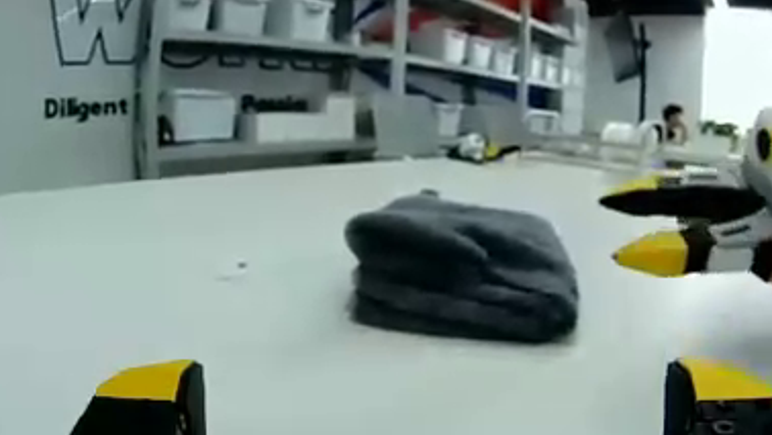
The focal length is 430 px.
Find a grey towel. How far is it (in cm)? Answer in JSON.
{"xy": [448, 270], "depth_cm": 31.6}
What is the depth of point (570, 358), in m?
0.276
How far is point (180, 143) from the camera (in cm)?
197.9
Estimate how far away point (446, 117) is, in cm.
328.7
